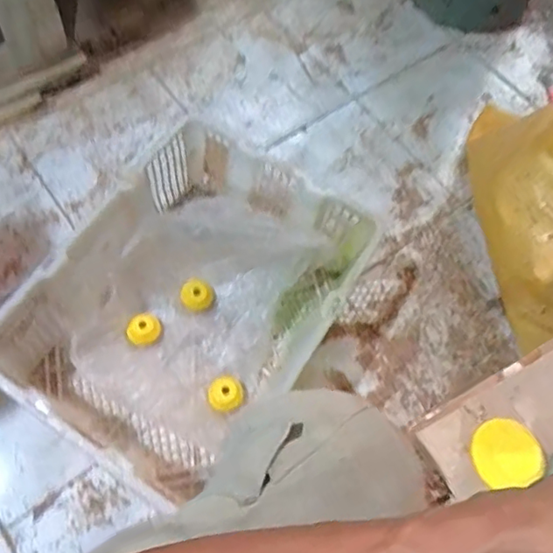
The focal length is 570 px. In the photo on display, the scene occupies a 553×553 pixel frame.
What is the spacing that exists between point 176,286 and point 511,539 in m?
0.689

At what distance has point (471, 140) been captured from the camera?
1.102 metres

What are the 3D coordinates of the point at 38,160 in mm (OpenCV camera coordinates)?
(-434, -212, 1003)

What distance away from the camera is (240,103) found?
1.092m

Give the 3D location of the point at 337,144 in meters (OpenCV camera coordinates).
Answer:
(0.116, -0.253, 1.084)

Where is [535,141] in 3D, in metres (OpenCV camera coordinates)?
(0.391, -0.206, 0.876)

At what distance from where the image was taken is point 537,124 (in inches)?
35.36

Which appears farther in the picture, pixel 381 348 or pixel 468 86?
pixel 468 86

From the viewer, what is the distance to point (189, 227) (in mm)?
860

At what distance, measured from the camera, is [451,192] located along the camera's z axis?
106.6 centimetres

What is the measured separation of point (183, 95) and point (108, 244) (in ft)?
1.237

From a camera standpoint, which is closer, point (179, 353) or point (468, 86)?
point (179, 353)

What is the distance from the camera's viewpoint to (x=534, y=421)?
44.4 cm

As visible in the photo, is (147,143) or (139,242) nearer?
(139,242)

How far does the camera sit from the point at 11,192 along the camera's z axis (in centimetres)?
98.3

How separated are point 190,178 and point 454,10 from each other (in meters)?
0.713

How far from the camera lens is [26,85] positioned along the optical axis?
1.034 metres

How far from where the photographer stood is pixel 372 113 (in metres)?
1.113

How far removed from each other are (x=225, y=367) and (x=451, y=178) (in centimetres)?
56.0

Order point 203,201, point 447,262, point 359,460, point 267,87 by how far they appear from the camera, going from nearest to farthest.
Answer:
1. point 359,460
2. point 203,201
3. point 447,262
4. point 267,87

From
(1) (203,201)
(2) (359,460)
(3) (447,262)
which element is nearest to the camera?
(2) (359,460)

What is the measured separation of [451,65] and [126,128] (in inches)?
26.68

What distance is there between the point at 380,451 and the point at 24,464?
2.078 ft
